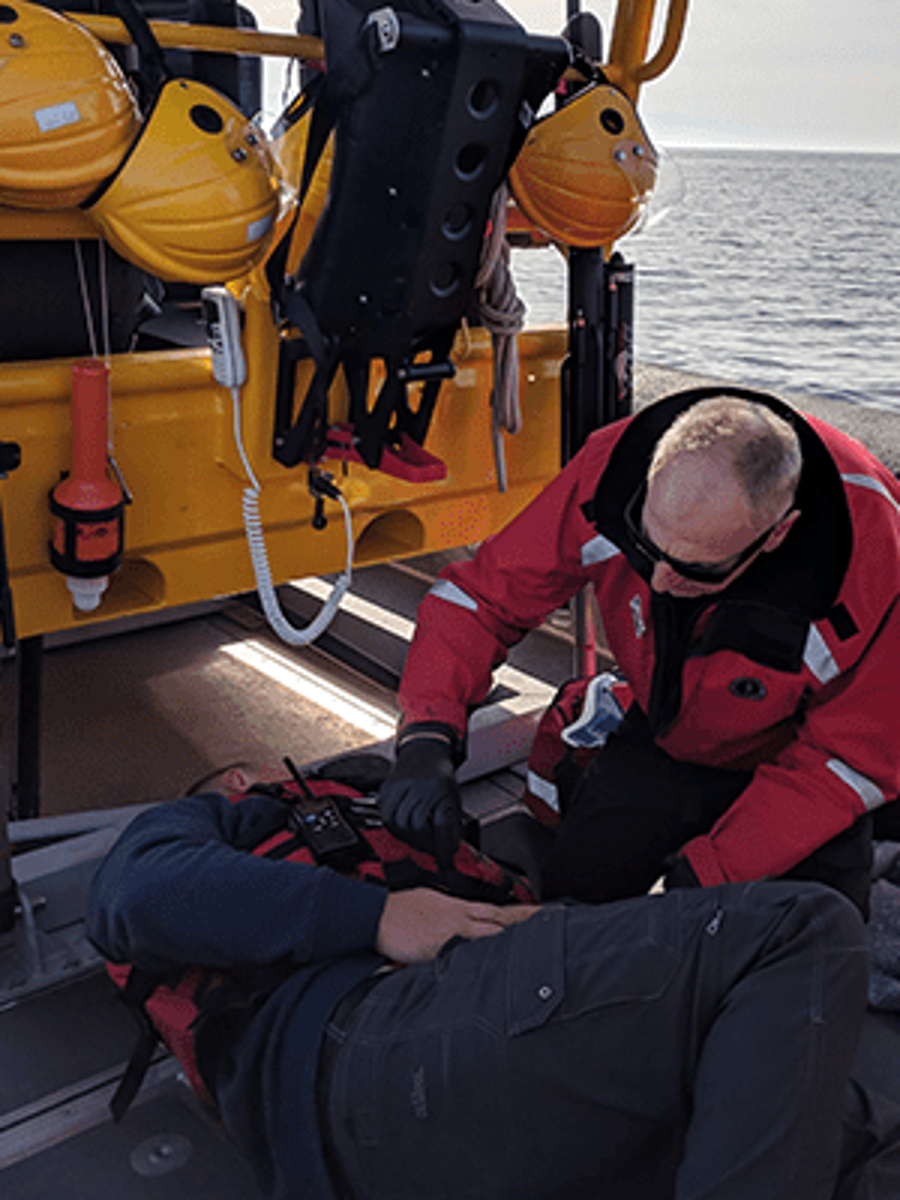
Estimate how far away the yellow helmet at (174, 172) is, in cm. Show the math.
Endpoints: (234, 104), (134, 265)
Actual size ≈ 29.4 cm
Size in pixels = √((234 − 134)² + (265 − 104)²) = 190 px
Focal length ≈ 1360 px
Distance = focal length × actual size / size in pixels = 1360 × 29.4 / 190 = 210.4 cm
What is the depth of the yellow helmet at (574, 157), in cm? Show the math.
Endpoints: (591, 84), (591, 248)
Actual size ≈ 30.7 cm
Size in pixels = 248 − 84 = 164 px
Distance = focal length × actual size / size in pixels = 1360 × 30.7 / 164 = 254.6 cm
